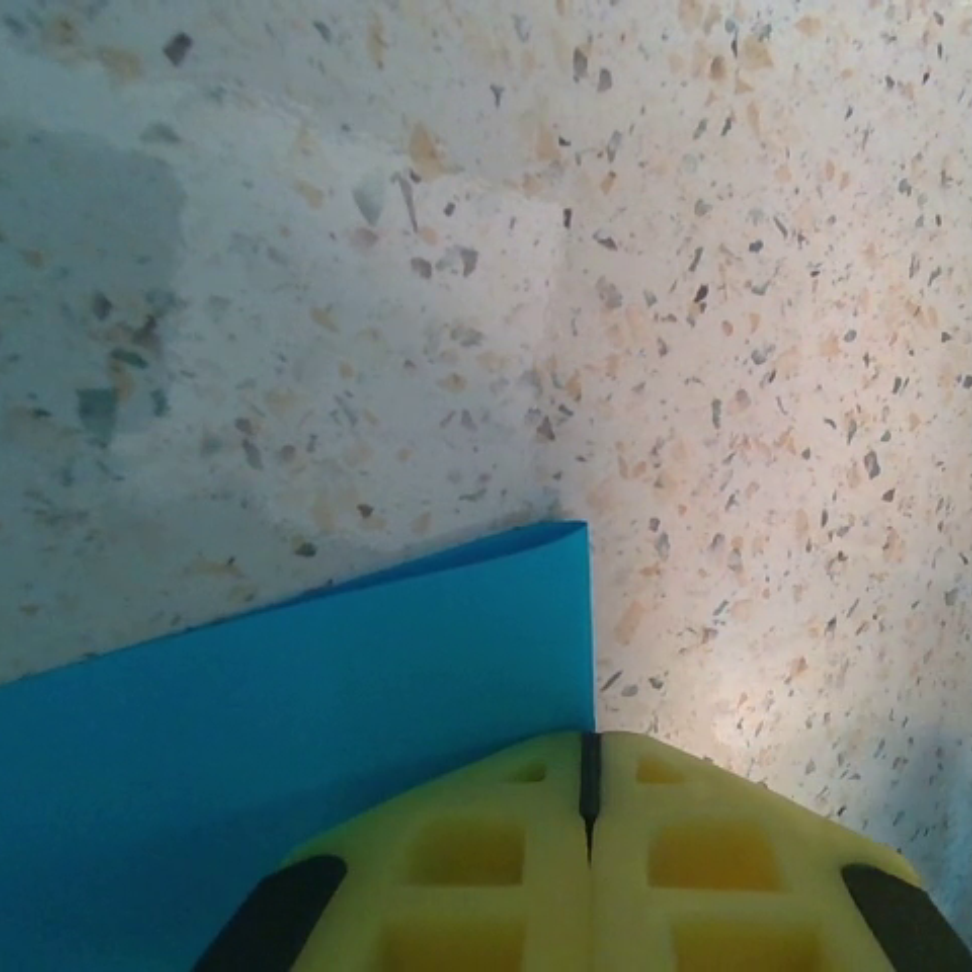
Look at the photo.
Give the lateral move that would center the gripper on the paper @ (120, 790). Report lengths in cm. left 3.9 centimeters
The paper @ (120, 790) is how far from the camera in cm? approximately 6.4 centimeters
